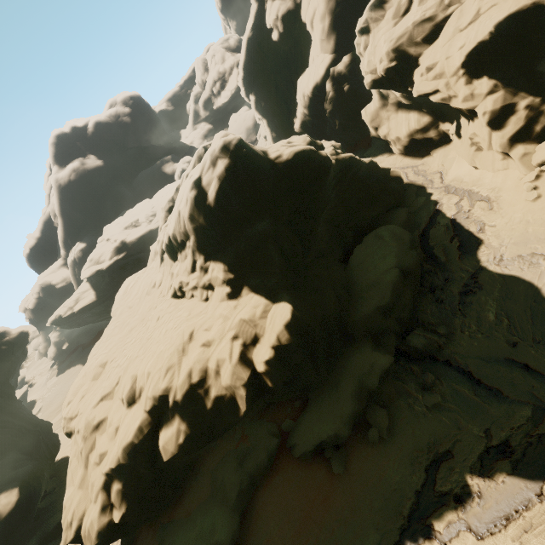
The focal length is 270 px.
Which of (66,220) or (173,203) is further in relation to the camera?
(66,220)

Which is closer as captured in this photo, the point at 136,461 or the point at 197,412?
the point at 197,412

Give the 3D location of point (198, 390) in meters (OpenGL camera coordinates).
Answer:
(-2.85, -4.56, -10.55)

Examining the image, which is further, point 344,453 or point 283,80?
point 283,80

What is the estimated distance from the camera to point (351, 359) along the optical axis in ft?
39.4

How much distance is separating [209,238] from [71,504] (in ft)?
46.9

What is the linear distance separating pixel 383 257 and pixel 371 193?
6731 millimetres

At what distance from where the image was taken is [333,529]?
9172 millimetres

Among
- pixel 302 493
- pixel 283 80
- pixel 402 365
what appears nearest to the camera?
pixel 302 493

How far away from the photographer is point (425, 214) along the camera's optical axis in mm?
17531

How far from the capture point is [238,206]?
1148cm

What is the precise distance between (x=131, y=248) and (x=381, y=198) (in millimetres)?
41423

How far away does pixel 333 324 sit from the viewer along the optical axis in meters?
11.8

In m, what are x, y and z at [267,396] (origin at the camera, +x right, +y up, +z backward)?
(-0.20, -5.24, -11.53)

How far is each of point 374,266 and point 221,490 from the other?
12188 mm

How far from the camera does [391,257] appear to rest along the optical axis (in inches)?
542

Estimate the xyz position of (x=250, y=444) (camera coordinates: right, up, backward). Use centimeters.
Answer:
(-93, -737, -1164)

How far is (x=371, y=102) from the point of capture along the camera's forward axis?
2516 cm

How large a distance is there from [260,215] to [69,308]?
152 feet

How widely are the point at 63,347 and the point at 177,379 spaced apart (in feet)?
240

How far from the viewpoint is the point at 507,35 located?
502 inches

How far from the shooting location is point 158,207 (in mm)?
50750

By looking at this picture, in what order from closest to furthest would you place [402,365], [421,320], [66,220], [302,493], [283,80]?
[302,493], [402,365], [421,320], [283,80], [66,220]
